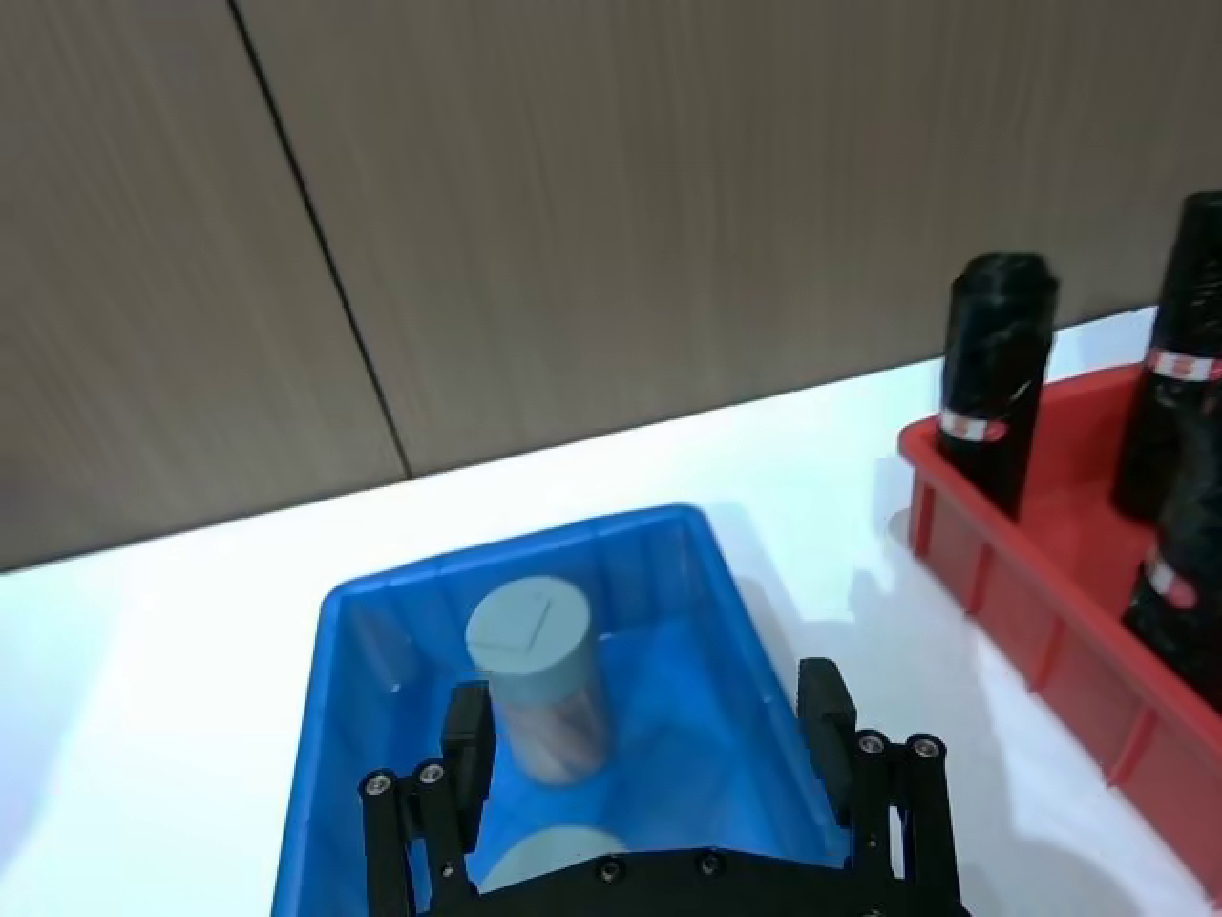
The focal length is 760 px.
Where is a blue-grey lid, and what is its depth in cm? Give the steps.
Location: (531, 629)
Edge pixels: (466, 645), (592, 637)
Size in the image = sqrt((592 - 466)^2 + (645 - 637)^2) = 126 px
Real size: about 4.8 cm
Distance = focal length * real size / size in the image = 760 * 4.8 / 126 = 29.0 cm
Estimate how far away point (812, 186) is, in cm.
47.8
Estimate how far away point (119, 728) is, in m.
0.385
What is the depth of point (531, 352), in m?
0.499
